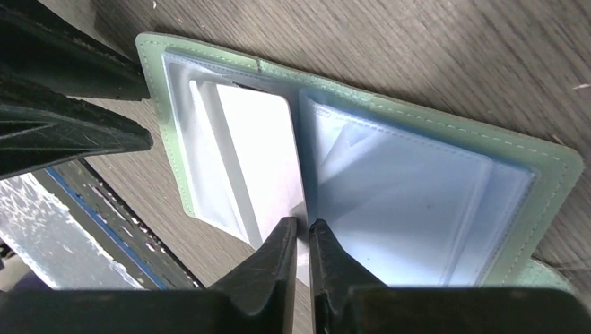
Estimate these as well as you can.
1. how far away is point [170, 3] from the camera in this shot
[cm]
Approximately 14.8 cm
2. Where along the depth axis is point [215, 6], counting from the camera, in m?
Approximately 0.137 m
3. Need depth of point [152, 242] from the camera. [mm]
Approximately 302 mm
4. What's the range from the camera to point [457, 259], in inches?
Approximately 5.1 in
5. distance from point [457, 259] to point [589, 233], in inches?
Approximately 1.5 in
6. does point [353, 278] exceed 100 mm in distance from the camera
No
